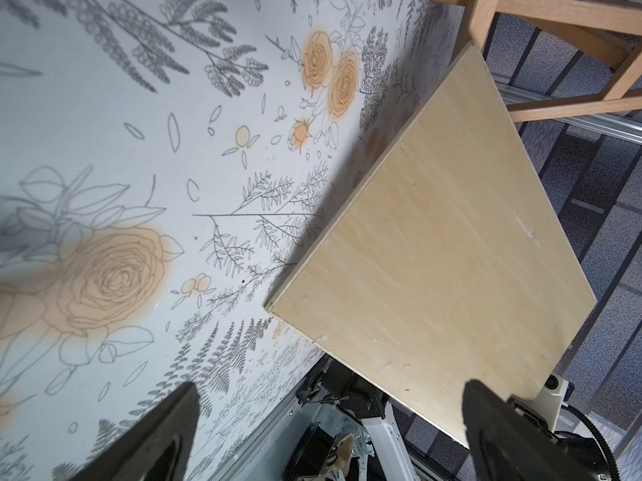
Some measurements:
Calculate the distance from the surface at [250, 71] to the surface at [324, 398]. Answer: I get 61.8 cm.
How far apart are the surface at [342, 318] and the surface at [275, 125] in real space, point to point? Answer: Just about 17.2 cm.
Depth comparison between the surface at [74, 278] and the surface at [92, 57]: which is farther? Answer: The surface at [74, 278] is deeper.
